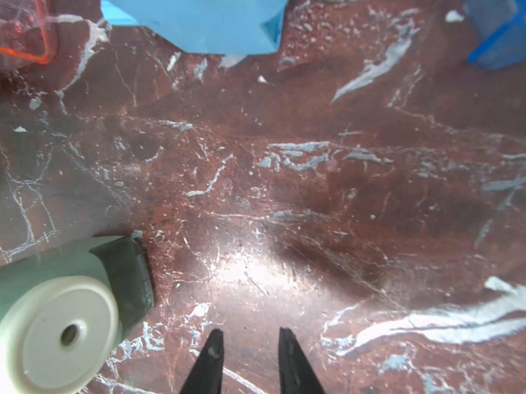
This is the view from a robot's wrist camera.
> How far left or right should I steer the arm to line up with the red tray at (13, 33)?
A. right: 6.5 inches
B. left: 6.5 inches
B
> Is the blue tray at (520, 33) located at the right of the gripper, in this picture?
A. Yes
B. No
A
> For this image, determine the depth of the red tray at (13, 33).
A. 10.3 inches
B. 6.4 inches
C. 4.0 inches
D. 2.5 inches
B
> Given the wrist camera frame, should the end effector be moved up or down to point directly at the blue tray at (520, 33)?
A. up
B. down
A
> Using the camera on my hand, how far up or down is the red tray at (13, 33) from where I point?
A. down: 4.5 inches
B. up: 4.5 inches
B
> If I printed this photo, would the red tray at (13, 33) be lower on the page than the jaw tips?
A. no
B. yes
A
